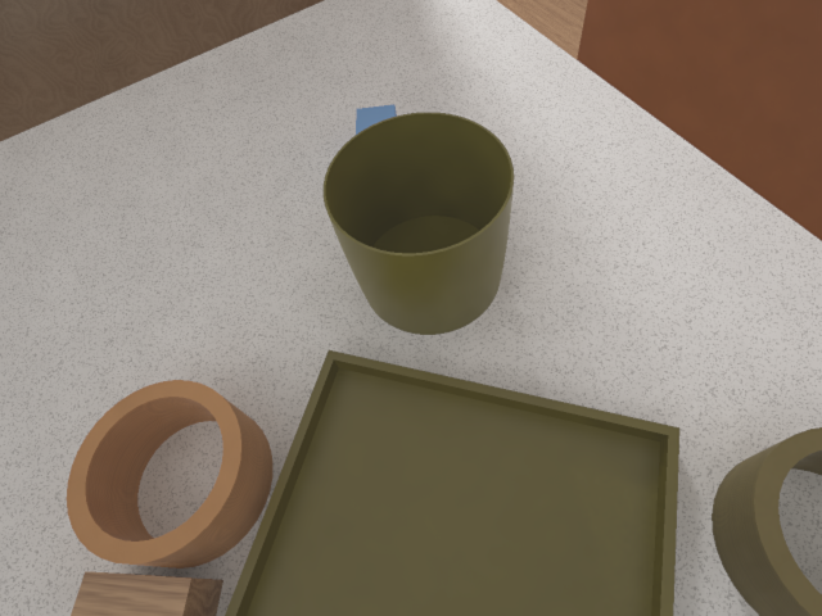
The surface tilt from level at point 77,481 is 0 degrees.
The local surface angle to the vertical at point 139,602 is 90 degrees.
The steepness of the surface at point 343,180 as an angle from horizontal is 90 degrees.
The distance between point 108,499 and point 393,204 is 25.7 centimeters.
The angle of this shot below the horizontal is 60 degrees.
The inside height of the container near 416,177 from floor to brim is 9.3 centimeters.
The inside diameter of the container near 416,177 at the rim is 10.5 centimeters.
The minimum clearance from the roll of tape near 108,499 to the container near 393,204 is 10.5 centimeters.
